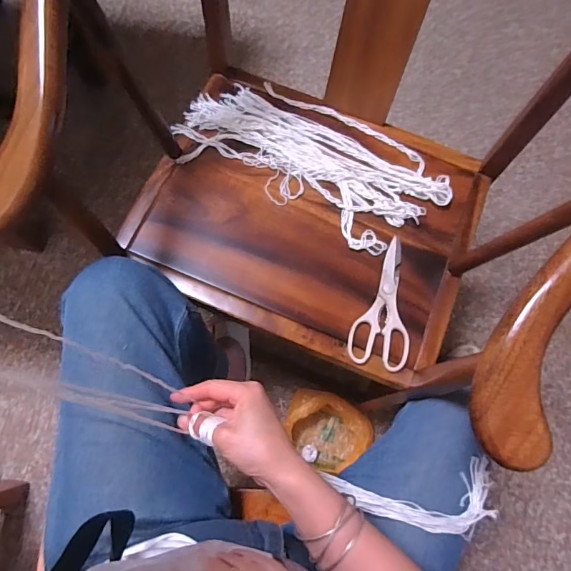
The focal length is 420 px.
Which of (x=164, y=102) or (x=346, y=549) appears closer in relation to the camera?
(x=346, y=549)

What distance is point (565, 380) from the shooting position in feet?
3.384

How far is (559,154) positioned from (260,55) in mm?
982

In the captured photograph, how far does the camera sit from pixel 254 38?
1375 millimetres

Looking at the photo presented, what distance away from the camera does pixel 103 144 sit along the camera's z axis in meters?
1.208

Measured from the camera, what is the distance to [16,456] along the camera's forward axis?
977 mm

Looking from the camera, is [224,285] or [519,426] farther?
[224,285]

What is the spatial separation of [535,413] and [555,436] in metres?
0.793

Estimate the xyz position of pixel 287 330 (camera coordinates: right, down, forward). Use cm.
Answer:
(0.3, 6.7, 61.5)

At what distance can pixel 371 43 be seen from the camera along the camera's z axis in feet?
2.097

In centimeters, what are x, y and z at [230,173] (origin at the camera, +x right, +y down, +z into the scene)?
(-9.1, -18.3, 69.7)

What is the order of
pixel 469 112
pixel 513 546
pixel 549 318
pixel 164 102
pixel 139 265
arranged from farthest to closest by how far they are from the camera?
pixel 164 102 → pixel 469 112 → pixel 513 546 → pixel 139 265 → pixel 549 318

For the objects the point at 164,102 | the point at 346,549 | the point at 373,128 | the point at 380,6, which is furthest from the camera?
the point at 164,102

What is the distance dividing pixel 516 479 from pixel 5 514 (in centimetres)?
117.6

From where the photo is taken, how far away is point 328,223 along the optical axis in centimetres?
67.1

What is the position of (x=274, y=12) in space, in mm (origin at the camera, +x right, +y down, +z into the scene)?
(-36, -907, 1430)

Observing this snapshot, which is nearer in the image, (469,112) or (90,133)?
(90,133)

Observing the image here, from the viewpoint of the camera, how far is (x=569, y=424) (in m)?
0.987

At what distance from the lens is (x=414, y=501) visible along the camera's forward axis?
18.46 inches

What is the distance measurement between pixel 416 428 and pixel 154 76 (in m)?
1.399

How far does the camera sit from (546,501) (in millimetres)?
933

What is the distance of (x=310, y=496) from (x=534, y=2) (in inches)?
74.59

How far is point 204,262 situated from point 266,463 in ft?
1.207
